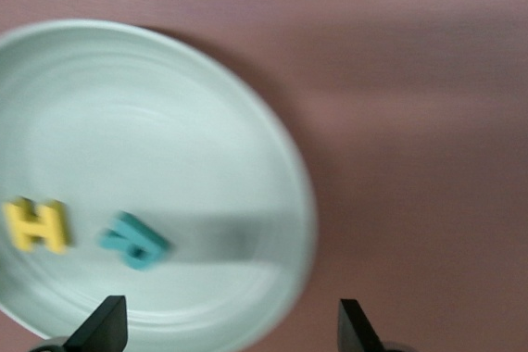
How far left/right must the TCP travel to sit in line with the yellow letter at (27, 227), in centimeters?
My estimate is 12.2 centimeters to the left.
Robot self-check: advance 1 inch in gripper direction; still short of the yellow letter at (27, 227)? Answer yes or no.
Yes.
